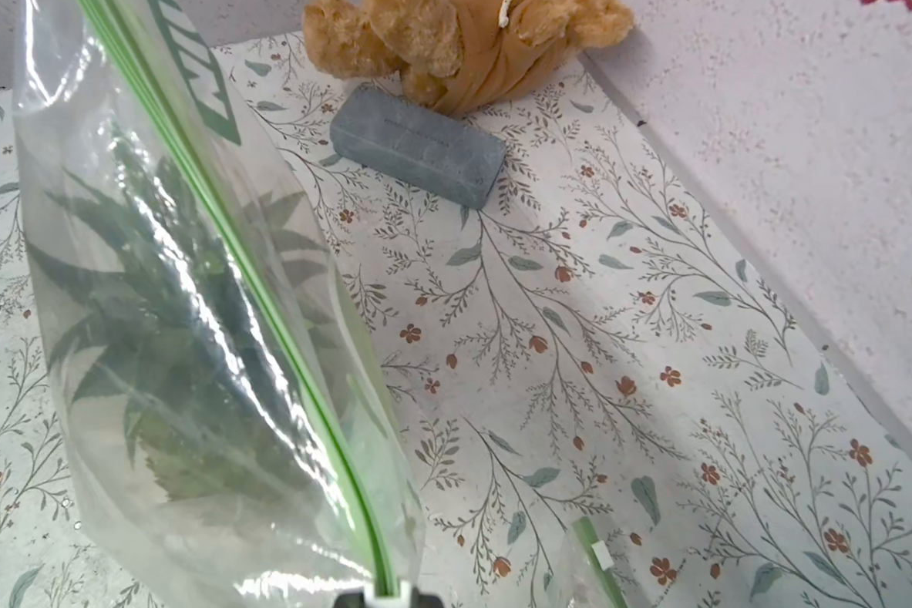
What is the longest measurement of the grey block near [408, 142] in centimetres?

16.2

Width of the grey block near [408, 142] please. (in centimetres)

7.0

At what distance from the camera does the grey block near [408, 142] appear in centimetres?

48.6

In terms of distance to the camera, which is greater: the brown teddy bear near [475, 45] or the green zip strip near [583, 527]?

brown teddy bear

